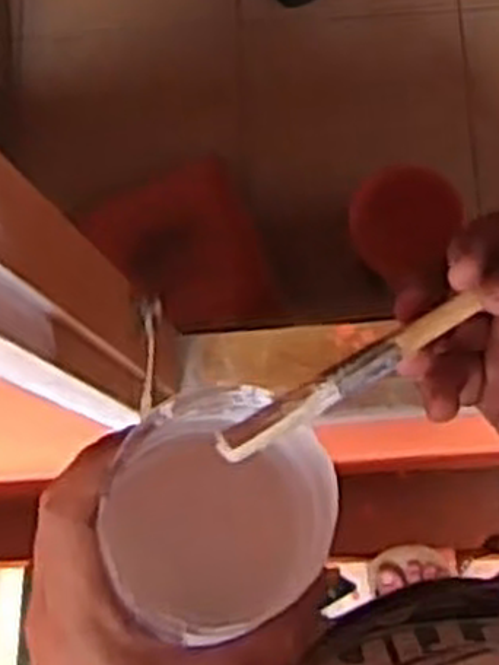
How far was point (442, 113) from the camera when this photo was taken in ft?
6.026

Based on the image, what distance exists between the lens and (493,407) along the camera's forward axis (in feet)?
1.358

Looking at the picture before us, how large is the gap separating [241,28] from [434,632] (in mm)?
1620

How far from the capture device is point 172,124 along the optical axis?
6.305 ft

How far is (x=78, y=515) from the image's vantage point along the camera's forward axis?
405 millimetres

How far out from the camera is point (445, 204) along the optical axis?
1.578 meters

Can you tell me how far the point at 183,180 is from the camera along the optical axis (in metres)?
1.755

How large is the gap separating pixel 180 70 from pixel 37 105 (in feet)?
0.842

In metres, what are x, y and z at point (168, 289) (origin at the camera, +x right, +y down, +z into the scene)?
(-0.130, -0.073, 1.790)

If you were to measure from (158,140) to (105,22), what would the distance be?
0.232 m

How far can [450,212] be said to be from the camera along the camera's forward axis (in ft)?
5.167

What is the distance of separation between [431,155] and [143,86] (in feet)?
1.725

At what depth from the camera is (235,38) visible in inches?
75.30

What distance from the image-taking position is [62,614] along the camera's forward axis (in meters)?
0.401

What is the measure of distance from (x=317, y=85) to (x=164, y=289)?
0.464 m

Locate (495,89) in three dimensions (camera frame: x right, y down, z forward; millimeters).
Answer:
(440, -434, 1886)

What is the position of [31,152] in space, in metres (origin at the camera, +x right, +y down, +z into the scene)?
(-0.379, -0.317, 1.915)

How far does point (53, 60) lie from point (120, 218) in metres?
0.364
